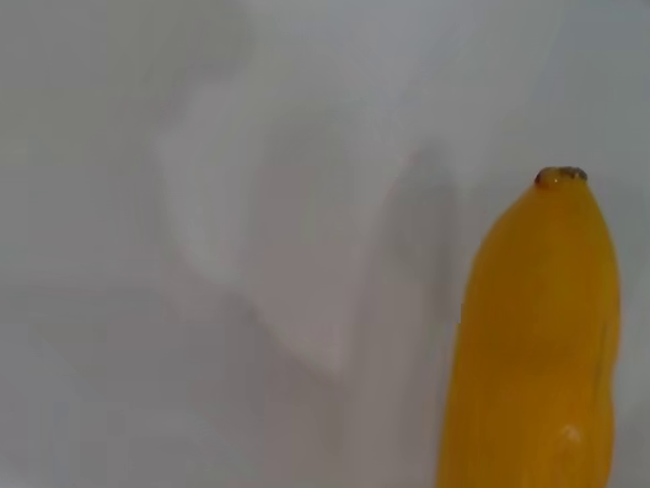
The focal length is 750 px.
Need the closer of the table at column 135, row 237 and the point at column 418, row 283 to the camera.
table at column 135, row 237
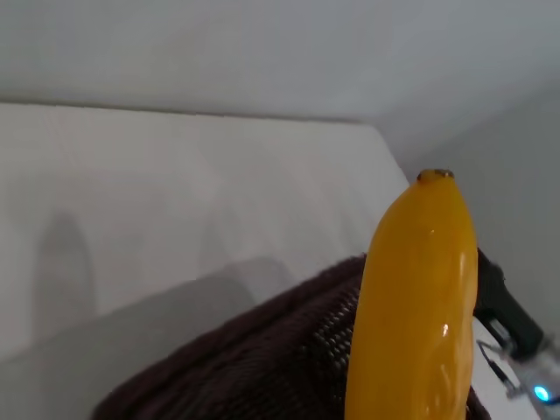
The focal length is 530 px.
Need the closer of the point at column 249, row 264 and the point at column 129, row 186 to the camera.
point at column 129, row 186
